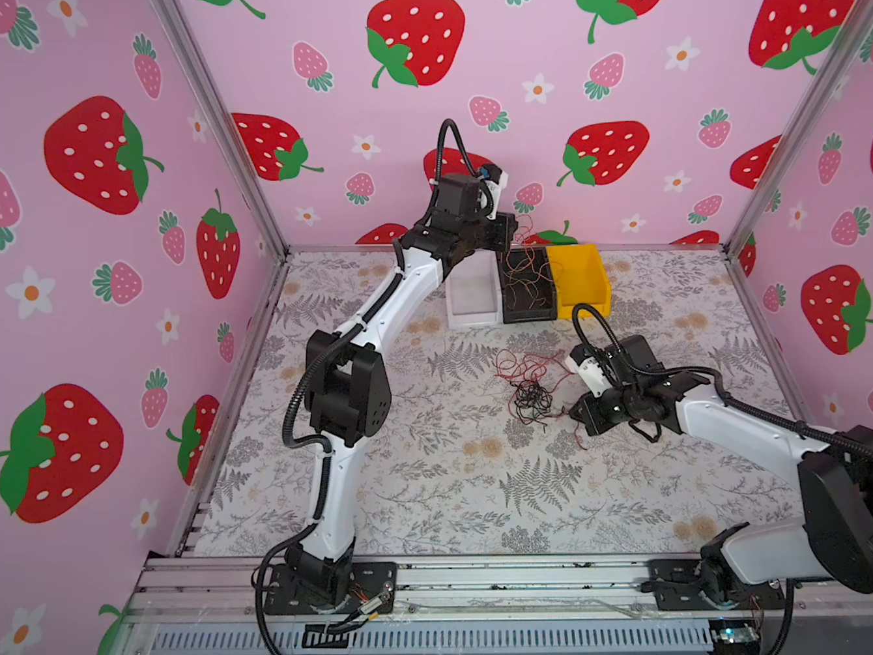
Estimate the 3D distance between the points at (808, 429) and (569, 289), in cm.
63.7
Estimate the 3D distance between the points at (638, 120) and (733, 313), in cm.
49.4
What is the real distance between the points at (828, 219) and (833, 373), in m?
0.298
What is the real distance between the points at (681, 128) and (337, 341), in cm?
85.9
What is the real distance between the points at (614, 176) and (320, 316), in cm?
75.5
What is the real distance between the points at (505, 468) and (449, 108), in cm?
72.0
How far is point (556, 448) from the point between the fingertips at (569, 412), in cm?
7.7
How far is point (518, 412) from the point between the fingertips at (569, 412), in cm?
10.8
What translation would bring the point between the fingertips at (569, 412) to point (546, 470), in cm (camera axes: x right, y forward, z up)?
-4.4, -1.0, -10.5
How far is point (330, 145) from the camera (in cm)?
105.1
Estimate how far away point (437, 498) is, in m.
0.844
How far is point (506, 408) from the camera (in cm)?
94.7
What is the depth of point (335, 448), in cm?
59.7
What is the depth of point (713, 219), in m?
1.212
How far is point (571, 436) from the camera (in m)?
0.917
